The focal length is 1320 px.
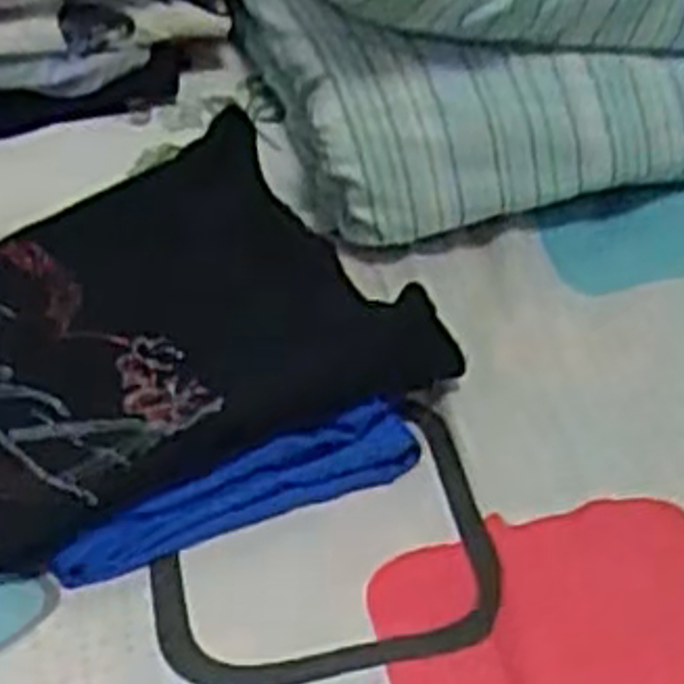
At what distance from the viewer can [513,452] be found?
2.461ft

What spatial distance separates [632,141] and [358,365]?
28.4 cm

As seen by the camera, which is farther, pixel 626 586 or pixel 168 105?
pixel 168 105

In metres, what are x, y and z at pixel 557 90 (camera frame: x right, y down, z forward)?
(0.143, -0.166, 0.886)

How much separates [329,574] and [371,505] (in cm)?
6.5

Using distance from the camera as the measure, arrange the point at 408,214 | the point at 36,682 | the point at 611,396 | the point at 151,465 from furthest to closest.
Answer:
the point at 408,214, the point at 611,396, the point at 151,465, the point at 36,682

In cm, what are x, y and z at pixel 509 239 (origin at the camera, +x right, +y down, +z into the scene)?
(11.4, -7.0, 90.6)

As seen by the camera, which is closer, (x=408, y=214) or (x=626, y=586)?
(x=626, y=586)

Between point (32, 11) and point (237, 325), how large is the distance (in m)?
0.263

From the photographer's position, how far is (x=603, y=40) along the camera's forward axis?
0.877m

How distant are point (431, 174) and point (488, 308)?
0.107m

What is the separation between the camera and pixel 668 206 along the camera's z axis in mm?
931

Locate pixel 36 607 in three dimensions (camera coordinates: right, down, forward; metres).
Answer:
(-0.157, 0.137, 0.674)

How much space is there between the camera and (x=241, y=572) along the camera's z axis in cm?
68.1

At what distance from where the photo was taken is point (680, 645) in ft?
2.085

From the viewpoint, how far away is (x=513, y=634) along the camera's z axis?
2.128 ft

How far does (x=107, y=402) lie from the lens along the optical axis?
0.742 m

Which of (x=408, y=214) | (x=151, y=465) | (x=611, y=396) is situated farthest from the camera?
(x=408, y=214)

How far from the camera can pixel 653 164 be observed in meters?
0.924

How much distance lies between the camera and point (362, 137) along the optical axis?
33.82 inches

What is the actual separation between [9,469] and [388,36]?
1.188 ft

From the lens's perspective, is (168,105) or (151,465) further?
(168,105)

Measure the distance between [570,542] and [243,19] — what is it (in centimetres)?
47.4
